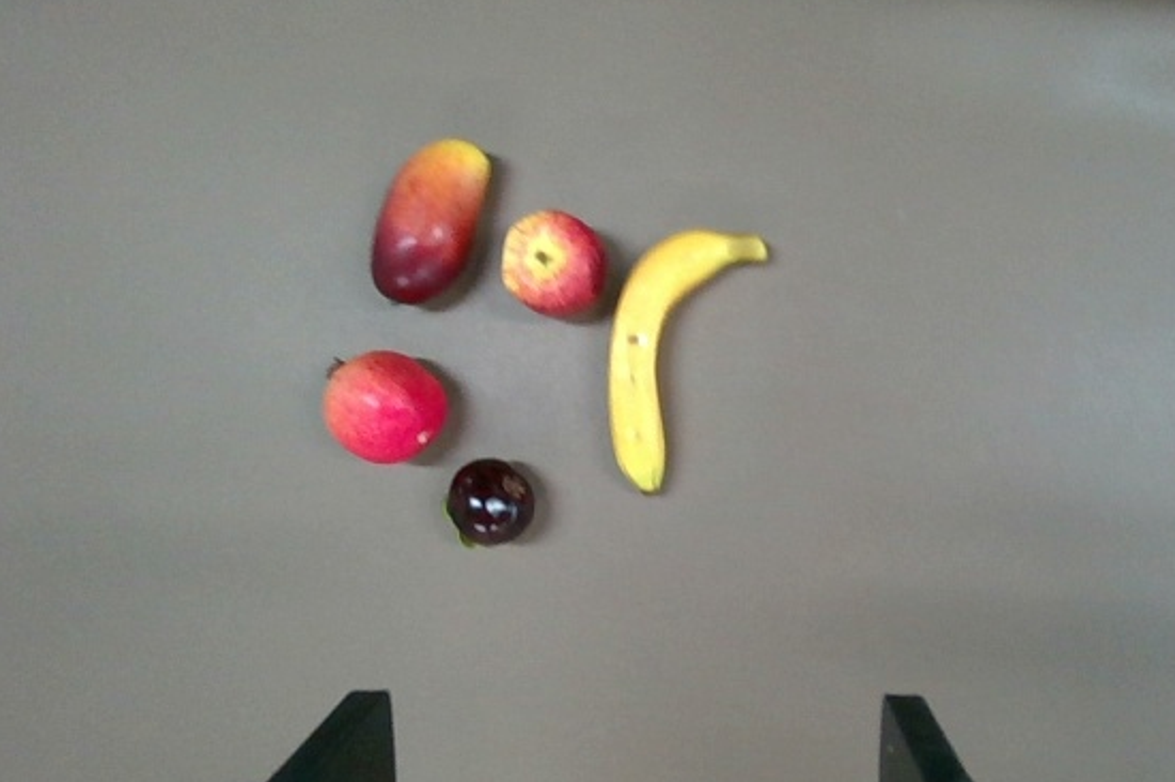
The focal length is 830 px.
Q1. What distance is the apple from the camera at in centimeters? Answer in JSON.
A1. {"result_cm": 54.0}

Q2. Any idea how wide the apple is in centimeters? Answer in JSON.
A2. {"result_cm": 6.7}

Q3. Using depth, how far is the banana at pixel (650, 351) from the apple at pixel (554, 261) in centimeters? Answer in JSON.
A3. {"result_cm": 8.7}

